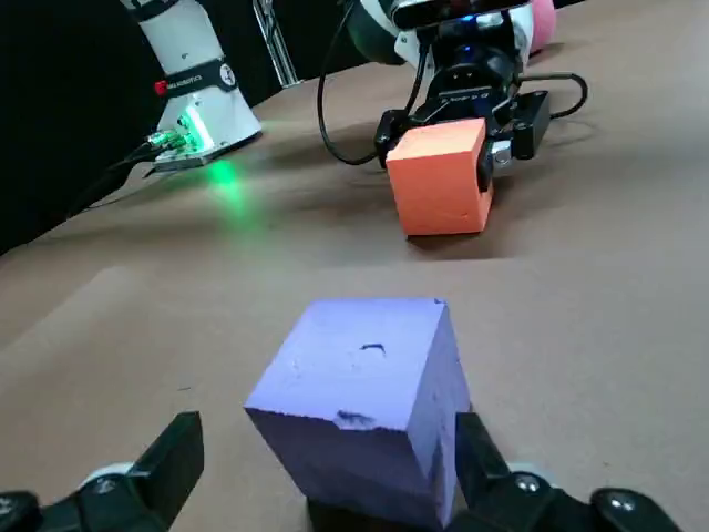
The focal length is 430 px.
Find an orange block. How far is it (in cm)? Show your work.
Location: (440, 177)
Edges: (432, 125), (452, 234)
Size in the image = √((452 - 432)² + (234 - 125)²) = 111 px
True size ≈ 8.2 cm
Distance from the camera = focal length × true size / size in the image = 430 × 8.2 / 111 = 31.8 cm
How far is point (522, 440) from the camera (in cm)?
16.9
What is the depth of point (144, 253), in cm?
48.0
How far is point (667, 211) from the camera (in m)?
0.26
